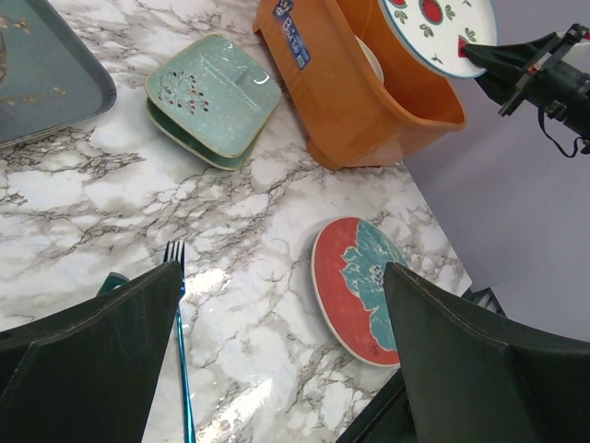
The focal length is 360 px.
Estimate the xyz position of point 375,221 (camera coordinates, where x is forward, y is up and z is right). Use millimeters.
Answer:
(627, 8, 136)

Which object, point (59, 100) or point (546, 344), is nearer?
point (546, 344)

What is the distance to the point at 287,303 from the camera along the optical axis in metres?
0.440

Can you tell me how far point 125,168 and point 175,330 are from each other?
0.589 ft

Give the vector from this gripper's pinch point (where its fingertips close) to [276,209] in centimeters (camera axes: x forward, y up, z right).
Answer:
(34.5, 4.2, -2.3)

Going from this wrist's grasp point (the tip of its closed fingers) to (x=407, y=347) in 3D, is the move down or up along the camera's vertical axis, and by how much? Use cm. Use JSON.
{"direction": "down", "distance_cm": 2.2}

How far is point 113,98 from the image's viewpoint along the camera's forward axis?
1.275 ft

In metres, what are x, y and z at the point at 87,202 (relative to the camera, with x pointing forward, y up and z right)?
(0.344, 0.022, -0.202)

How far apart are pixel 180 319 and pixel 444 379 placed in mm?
304

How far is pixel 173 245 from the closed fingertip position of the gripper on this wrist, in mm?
256

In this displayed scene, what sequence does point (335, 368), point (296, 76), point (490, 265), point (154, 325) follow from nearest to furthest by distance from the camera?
point (154, 325) → point (335, 368) → point (296, 76) → point (490, 265)

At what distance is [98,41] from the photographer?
43.0cm

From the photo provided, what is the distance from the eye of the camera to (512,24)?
633 mm

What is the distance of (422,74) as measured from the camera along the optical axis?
2.230 ft

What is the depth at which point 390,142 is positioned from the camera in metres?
0.530

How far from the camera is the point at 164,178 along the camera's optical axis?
407 mm

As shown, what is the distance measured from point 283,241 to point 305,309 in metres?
0.093

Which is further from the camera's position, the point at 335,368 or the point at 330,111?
the point at 330,111

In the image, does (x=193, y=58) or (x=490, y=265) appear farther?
(x=490, y=265)

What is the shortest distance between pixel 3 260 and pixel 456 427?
0.341 meters

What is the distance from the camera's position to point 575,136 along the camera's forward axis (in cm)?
60.6

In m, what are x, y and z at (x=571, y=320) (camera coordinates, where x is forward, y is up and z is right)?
(0.678, -0.180, 0.520)

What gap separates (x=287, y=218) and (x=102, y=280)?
246 mm

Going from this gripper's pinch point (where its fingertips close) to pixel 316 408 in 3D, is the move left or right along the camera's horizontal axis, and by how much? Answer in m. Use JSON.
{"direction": "right", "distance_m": 0.028}

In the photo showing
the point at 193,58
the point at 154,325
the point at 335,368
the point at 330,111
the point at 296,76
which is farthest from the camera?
the point at 296,76

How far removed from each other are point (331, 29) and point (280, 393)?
0.467 metres

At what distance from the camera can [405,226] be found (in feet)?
2.231
